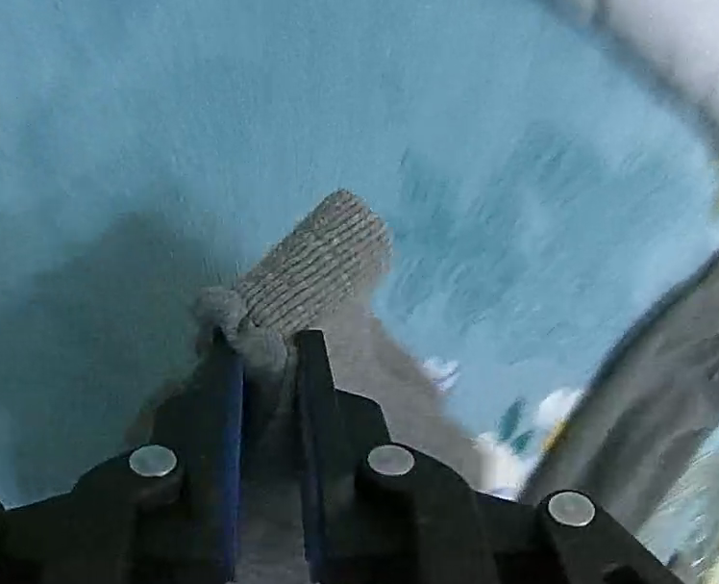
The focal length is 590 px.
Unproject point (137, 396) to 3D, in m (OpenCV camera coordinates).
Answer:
(-0.093, 0.048, 0.241)

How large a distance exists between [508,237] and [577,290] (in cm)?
5.9

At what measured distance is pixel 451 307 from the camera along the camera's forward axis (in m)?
0.29

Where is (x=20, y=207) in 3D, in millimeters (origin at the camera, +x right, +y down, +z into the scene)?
(-138, -31, 212)

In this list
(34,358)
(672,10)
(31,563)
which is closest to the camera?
(31,563)

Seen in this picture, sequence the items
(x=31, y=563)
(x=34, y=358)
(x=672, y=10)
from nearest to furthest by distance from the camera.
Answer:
1. (x=31, y=563)
2. (x=34, y=358)
3. (x=672, y=10)

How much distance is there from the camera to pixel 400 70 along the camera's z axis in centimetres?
27.3

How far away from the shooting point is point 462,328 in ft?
0.95

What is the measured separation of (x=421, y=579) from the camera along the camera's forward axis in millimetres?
65

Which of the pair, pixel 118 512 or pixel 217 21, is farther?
pixel 217 21

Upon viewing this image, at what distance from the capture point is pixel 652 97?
1.162ft

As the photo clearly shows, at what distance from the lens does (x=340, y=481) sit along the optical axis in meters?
0.09

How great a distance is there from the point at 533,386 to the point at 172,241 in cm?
20.3

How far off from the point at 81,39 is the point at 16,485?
7.91 inches

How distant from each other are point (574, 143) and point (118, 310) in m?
0.26

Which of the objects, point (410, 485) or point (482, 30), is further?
point (482, 30)

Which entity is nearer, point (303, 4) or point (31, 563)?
point (31, 563)

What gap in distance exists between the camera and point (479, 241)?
0.29m

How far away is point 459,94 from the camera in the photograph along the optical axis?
28.7 cm

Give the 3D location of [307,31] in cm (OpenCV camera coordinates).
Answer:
(-2.2, -11.9, 25.4)

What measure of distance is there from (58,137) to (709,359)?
437 mm

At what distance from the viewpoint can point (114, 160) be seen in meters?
0.23

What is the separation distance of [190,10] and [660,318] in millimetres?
338
